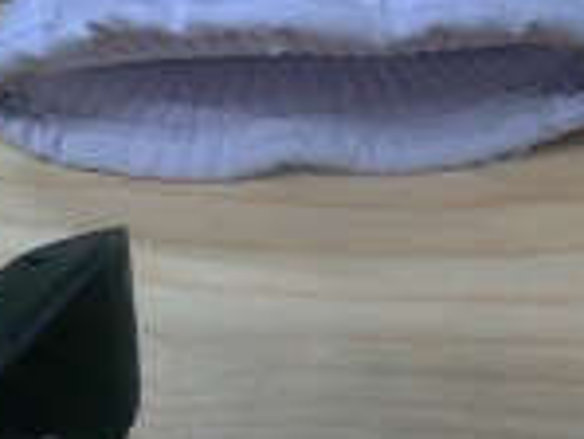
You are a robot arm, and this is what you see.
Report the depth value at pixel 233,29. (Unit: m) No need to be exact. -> Roughly 0.13 m.
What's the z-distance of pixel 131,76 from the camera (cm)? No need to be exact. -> Roughly 16 cm.
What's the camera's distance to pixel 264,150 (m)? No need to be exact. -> Roughly 0.15 m.
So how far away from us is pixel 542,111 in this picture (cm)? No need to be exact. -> Roughly 14 cm.
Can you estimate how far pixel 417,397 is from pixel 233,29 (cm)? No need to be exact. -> Roughly 6 cm.
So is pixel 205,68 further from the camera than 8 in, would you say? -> No.
